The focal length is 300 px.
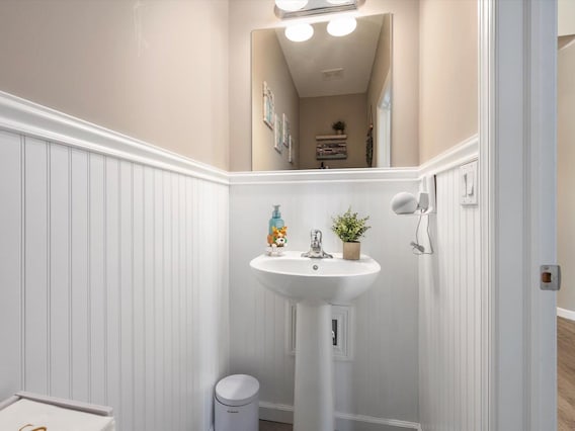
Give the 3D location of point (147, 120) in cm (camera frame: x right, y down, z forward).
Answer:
(-46, -31, 97)

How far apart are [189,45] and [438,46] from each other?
1.01m

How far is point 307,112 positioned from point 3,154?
1.41 metres

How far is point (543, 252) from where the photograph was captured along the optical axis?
748mm

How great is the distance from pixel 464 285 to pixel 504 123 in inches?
18.9

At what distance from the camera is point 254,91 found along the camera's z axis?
1670 millimetres

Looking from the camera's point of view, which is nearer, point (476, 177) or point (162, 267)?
point (476, 177)

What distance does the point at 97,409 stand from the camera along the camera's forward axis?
51 centimetres

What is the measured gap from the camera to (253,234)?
1641 mm

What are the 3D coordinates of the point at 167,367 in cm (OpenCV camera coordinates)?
(-43, 55, 106)

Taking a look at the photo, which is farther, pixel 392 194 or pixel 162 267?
pixel 392 194

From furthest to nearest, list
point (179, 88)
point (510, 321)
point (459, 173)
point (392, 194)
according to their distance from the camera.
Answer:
point (392, 194) → point (179, 88) → point (459, 173) → point (510, 321)

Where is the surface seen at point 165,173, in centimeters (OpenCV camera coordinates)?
(-44, -15, 107)

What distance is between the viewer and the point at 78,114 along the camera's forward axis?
0.71 meters

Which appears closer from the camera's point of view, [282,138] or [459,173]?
[459,173]

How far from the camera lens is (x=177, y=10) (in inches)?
45.4

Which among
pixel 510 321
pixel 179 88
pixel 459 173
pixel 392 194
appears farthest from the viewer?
pixel 392 194

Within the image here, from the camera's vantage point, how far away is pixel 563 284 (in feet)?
9.72

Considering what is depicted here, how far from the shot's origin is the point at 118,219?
84 centimetres

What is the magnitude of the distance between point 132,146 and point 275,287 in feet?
2.31

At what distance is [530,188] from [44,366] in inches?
46.8

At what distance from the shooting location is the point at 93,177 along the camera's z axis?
753mm

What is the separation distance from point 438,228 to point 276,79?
1.19 m
